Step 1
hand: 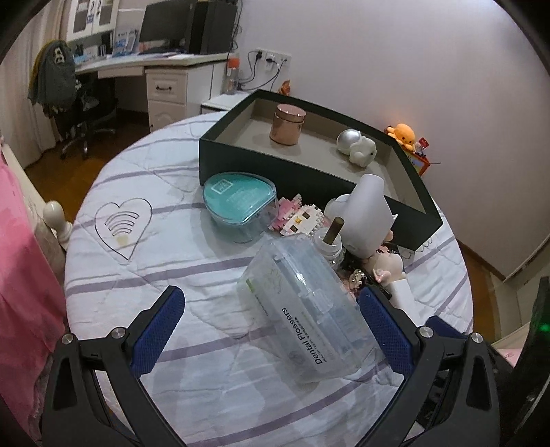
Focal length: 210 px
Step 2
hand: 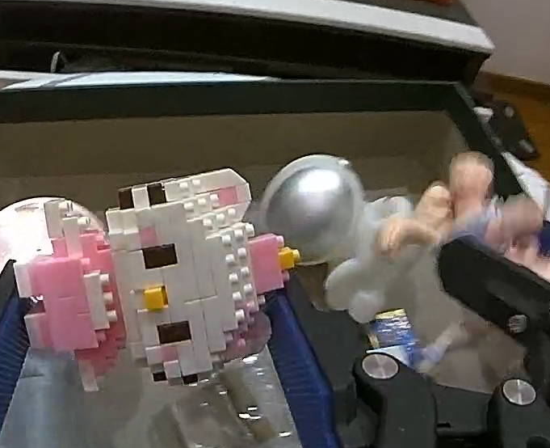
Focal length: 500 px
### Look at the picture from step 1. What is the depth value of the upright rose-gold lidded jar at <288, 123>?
About 27.9 centimeters

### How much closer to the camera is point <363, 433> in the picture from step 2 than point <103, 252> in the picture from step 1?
6.0 centimeters

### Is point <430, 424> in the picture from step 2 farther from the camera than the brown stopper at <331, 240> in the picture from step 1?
No

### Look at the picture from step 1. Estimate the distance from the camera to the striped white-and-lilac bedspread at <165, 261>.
About 15.1 centimeters

